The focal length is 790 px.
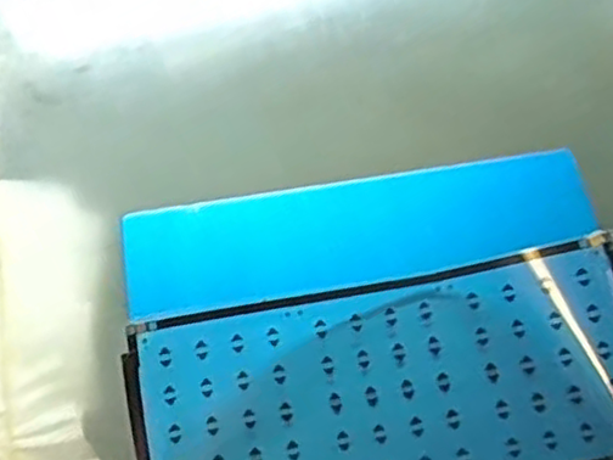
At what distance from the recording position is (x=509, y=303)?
408mm

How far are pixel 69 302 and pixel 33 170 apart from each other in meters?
0.083

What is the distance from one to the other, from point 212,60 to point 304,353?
18.0 cm

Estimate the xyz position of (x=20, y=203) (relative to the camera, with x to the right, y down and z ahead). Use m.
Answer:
(-0.162, -0.015, 0.439)

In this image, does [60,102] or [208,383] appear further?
[60,102]

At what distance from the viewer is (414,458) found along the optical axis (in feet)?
1.263

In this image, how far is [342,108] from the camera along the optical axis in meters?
0.449

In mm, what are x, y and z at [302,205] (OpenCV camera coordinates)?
(-3, -14, 430)

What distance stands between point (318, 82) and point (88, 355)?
0.199m

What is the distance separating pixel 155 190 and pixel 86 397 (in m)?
0.117

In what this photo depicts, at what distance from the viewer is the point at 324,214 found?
429 mm

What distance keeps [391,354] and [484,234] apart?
3.17 inches

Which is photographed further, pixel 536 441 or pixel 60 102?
pixel 60 102

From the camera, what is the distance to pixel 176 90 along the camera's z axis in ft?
1.479

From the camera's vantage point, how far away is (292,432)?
0.389 metres

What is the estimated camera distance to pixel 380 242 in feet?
1.394

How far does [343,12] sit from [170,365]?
239 mm

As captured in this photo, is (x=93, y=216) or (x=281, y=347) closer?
(x=281, y=347)

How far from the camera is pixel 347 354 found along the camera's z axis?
0.401 m

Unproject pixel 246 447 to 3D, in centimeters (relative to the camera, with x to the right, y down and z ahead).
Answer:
(-3.0, 10.6, 38.6)

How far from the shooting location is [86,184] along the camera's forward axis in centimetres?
44.2
